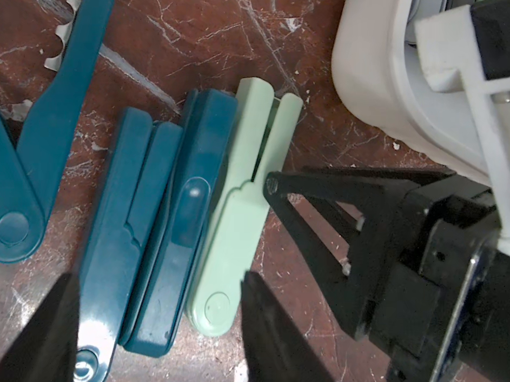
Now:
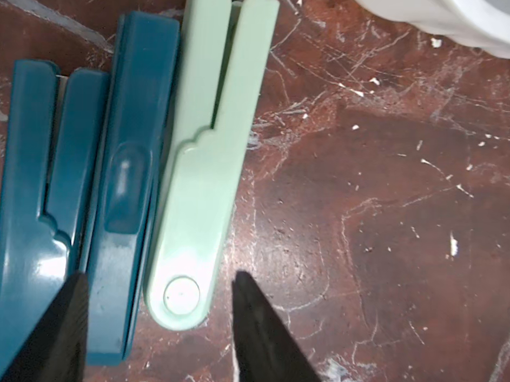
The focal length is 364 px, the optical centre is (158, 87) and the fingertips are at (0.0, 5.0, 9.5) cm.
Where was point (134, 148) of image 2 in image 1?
[201, 183]
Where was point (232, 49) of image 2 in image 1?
[271, 128]
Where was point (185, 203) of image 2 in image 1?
[228, 235]
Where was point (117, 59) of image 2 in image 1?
[189, 118]
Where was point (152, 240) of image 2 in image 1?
[201, 259]
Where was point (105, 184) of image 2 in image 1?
[175, 208]
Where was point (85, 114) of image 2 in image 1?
[165, 154]
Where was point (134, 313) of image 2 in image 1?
[179, 314]
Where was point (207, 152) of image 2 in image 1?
[247, 198]
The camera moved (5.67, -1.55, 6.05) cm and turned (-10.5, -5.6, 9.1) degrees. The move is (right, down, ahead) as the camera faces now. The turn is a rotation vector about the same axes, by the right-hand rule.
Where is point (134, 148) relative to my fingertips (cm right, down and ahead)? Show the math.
Same point in image 1: (201, 183)
Lens distortion: small
Without the rotation = (201, 183) rotated by (10.5, 5.6, -9.1) degrees = (245, 105)
Disparity in x = 245 - 134 = 111 px
Pixels from centre = 245 - 158 = 87 px
Depth = (focal length * move right - pixels from centre * move ahead) / disparity = (364 * 5.67 - 87 * 6.05) / 111 = (2063.88 - 526.35) / 111 = 1537.53 / 111 = 13.9 cm
Right of the camera = (x - centre x) * depth / focal length = (134 - 158) * 13.9 / 364 = -0.9 cm
Down from the camera = (y - centre y) * depth / focal length = (148 - 87) * 13.9 / 364 = 2.3 cm
Offset = (right, down, depth) - fingertips = (-0.9, 2.3, 13.9) - (0.0, 5.0, 9.5) = (-0.9, -2.7, 4.4) cm
Between the fingers? no
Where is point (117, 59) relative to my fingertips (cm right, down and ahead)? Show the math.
Same point in image 1: (189, 118)
Lens distortion: small
Without the rotation = (189, 118) rotated by (10.5, 5.6, -9.1) degrees = (225, 43)
Disparity in x = 225 - 117 = 108 px
Pixels from centre = 225 - 158 = 67 px
Depth = (focal length * move right - pixels from centre * move ahead) / disparity = (364 * 5.67 - 67 * 6.05) / 108 = (2063.88 - 405.35) / 108 = 1658.53 / 108 = 15.4 cm
Right of the camera = (x - centre x) * depth / focal length = (117 - 158) * 15.4 / 364 = -1.7 cm
Down from the camera = (y - centre y) * depth / focal length = (59 - 87) * 15.4 / 364 = -1.2 cm
Offset = (right, down, depth) - fingertips = (-1.7, -1.2, 15.4) - (0.0, 5.0, 9.5) = (-1.7, -6.2, 5.9) cm
Between the fingers? no
